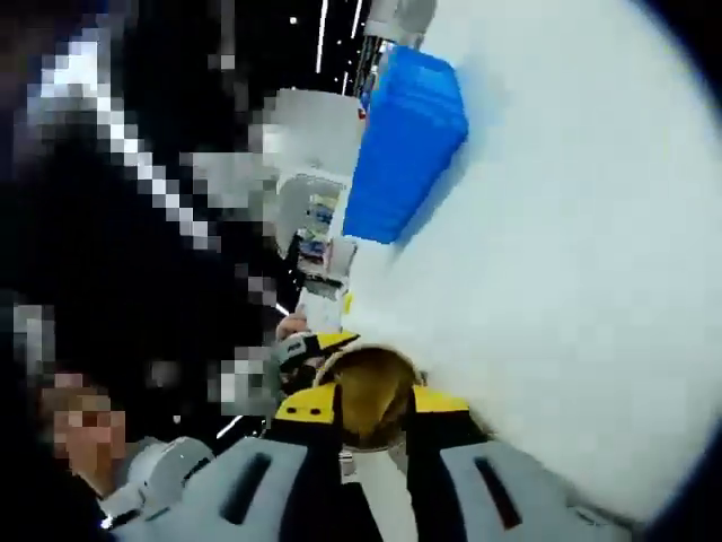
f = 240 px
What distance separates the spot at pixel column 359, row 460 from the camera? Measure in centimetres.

22.8 centimetres or so.

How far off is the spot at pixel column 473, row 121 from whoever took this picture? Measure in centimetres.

Its depth is about 15.6 centimetres.

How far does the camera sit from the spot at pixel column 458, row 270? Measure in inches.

5.7 inches, roughly.

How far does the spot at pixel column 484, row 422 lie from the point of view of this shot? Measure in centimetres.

It's 8.0 centimetres away.

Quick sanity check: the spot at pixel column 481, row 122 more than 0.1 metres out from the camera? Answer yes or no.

yes

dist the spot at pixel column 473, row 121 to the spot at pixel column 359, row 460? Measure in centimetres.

About 38.0 centimetres, straight-line.

